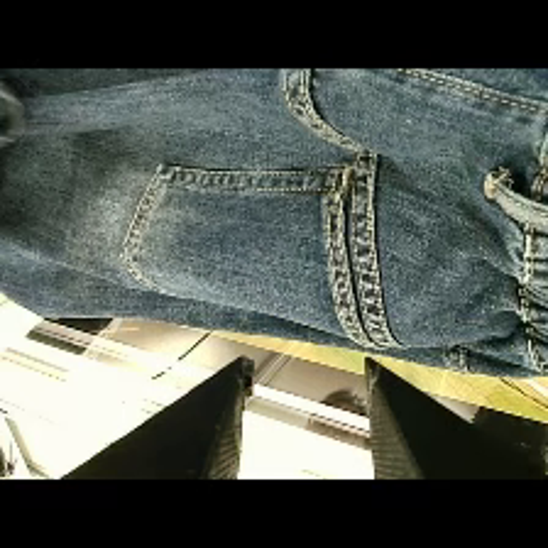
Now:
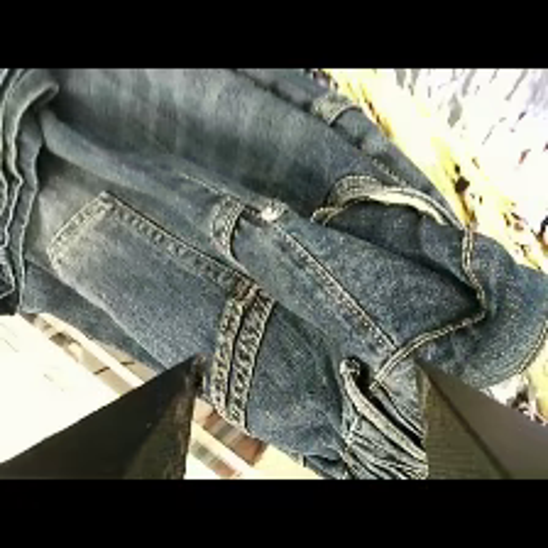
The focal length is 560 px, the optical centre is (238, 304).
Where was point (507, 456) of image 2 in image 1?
on the gripper
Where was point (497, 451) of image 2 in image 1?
on the gripper
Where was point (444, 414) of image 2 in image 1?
on the gripper
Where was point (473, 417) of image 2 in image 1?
on the gripper
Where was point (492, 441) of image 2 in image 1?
on the gripper
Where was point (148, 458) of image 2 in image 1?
on the gripper
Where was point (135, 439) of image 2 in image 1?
on the gripper
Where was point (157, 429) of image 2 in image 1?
on the gripper
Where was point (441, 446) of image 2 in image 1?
on the gripper
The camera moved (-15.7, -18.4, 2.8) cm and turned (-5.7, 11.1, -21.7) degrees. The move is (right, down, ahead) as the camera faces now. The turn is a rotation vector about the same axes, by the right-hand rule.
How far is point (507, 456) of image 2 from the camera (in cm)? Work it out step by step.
Same point in image 1: it moves with the camera, so can't triangulate
Depth by eye ~ 10.8 cm
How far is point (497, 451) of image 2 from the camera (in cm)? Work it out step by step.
Same point in image 1: it moves with the camera, so can't triangulate
Depth by eye ~ 11.1 cm
